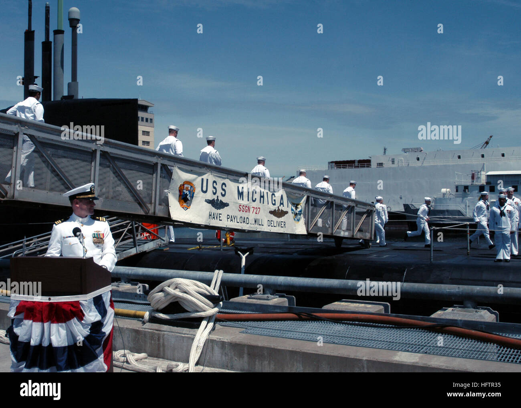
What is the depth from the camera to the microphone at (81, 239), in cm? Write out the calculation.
Edge pixels: (73, 228), (85, 256)
Real size parallel to the image plane ~ 28.2 cm
Size in the image = sqrt((85 - 73)**2 + (256 - 228)**2) = 30 px
Focal length ~ 490 px
Distance from the camera = focal length * real size / size in the image = 490 * 28.2 / 30 = 460.6 cm
